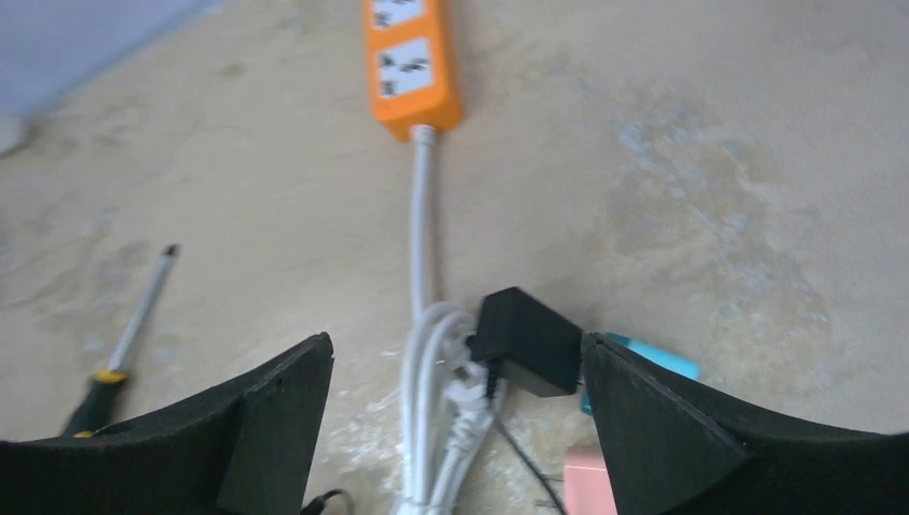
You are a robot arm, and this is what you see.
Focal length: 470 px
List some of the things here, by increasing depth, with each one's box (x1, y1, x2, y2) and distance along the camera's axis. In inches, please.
black power adapter: [467, 286, 583, 398], 7.8 in
pink block: [563, 446, 617, 515], 8.3 in
orange power strip: [362, 0, 463, 142], 10.8 in
screwdriver: [62, 245, 179, 438], 12.6 in

